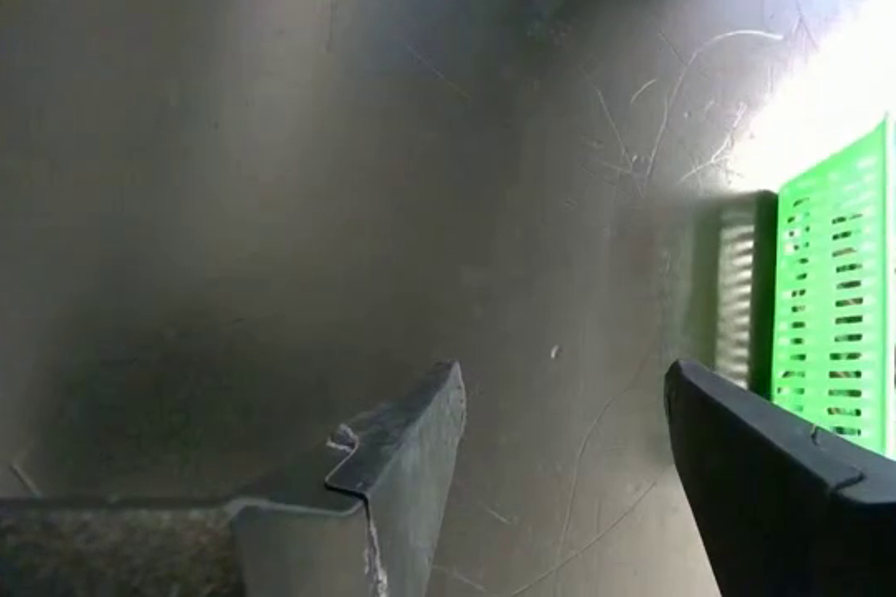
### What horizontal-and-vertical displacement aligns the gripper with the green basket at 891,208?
Right 12.3 centimeters, then up 1.9 centimeters.

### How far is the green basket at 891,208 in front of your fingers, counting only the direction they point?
~9.8 centimeters.

